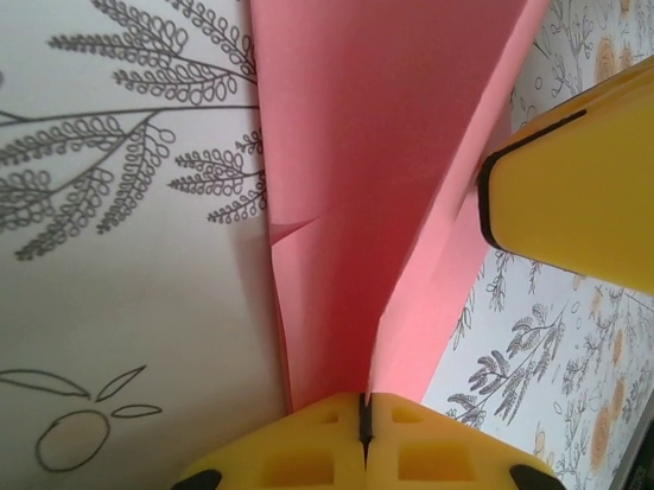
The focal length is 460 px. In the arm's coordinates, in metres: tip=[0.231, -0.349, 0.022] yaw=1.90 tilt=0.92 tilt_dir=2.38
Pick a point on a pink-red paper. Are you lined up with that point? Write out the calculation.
Pink-red paper: at (391, 61)
Spot straight below the gripper: (338, 405)
Offset right in the picture ≈ 0.003 m
Offset up in the picture ≈ 0.070 m
Picture right, in the arm's axes = (cos(yaw), sin(yaw)) = (cos(1.90), sin(1.90)) = (-0.323, 0.946)
Picture up, in the arm's axes = (-sin(yaw), cos(yaw)) = (-0.946, -0.323)
Move = offset right × picture right + offset up × picture up = 0.003 × (-0.323, 0.946) + 0.070 × (-0.946, -0.323) = (-0.067, -0.020) m
New position = tip + move = (0.231, -0.349) + (-0.067, -0.020) = (0.164, -0.369) m
Length of the move = √((-0.067)² + (-0.020)²) = 0.070 m
Lined up (within 0.02 m)? 0.070 ≥ 0.02, so no
